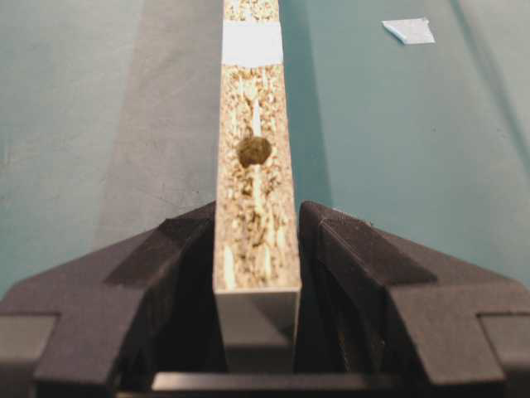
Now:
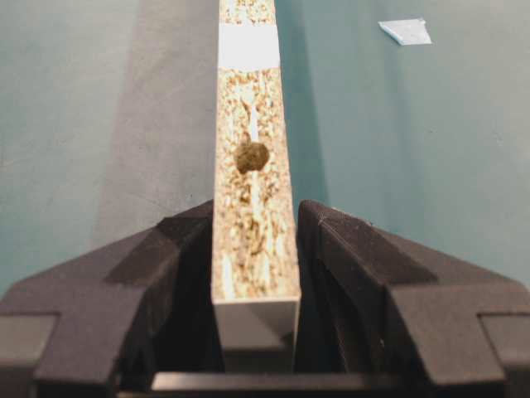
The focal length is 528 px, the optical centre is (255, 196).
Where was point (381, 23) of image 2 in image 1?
[384, 22]
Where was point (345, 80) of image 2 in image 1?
[350, 78]
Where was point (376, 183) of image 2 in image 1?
[382, 179]
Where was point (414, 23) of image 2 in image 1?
[417, 23]
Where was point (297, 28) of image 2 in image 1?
[301, 28]
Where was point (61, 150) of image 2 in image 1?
[67, 147]
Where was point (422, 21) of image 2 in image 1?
[426, 21]
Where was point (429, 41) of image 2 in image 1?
[432, 40]
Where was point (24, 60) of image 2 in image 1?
[29, 59]
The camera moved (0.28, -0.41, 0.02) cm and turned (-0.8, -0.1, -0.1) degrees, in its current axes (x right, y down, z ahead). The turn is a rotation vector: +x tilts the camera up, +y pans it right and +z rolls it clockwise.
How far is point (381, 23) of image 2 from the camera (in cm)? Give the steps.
In image 1: (384, 22)
Lens distortion: small
Without the rotation = (384, 22) rotated by (0.8, 0.1, 0.1) degrees = (386, 14)
Shift in y = 14 - 23 = -9 px, too small to triangulate
Depth: about 25.6 cm
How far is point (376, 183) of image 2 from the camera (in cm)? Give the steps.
In image 1: (382, 179)
Lens distortion: small
Without the rotation = (382, 179) rotated by (0.8, 0.1, 0.1) degrees = (383, 172)
Shift in y = 172 - 183 = -11 px
Pixels from centre = 172 - 196 = -24 px
Depth = (focal length * move down - pixels from centre * move ahead) / shift = (528 * (-0.41) - (-24) * 0.02) / (-11) = (-216.48 - (-0.48)) / (-11) = -216 / (-11) = 19.6 cm
